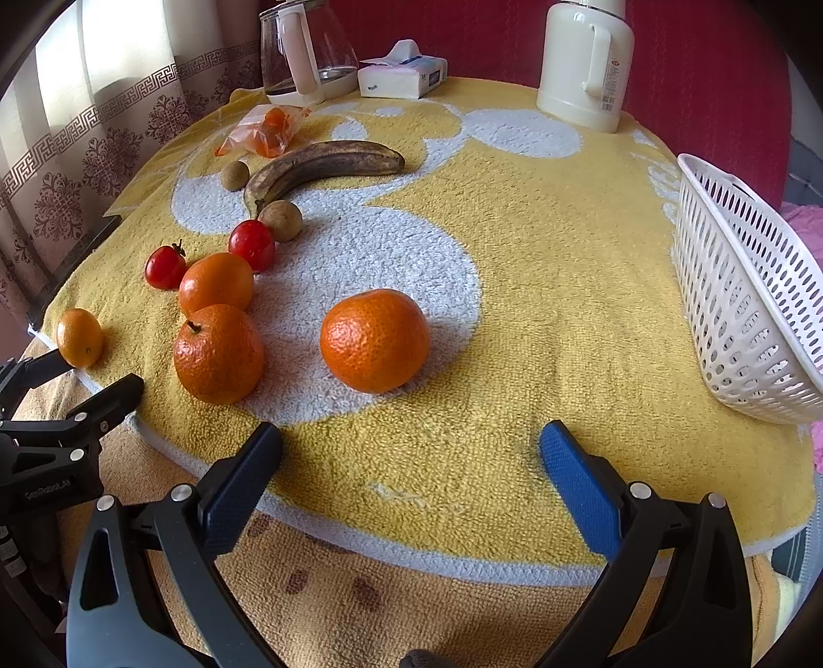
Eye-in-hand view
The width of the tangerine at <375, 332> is 3.8cm.
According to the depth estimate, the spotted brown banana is 19.7cm from the camera.
